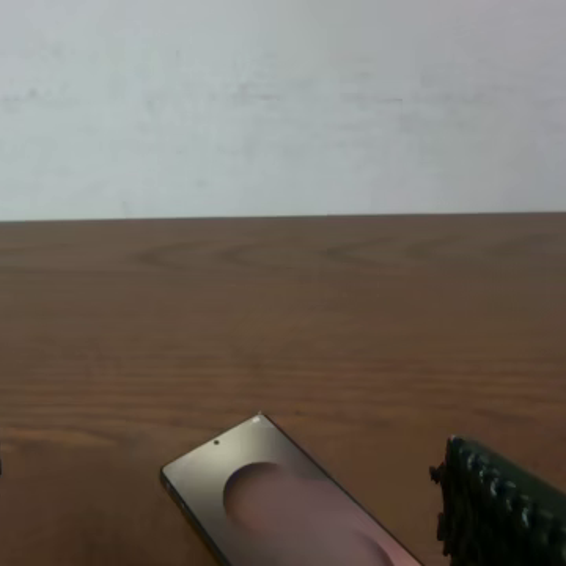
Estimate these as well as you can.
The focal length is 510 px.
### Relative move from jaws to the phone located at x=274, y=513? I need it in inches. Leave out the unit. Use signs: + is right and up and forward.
[0.9, -6.1, 4.6]

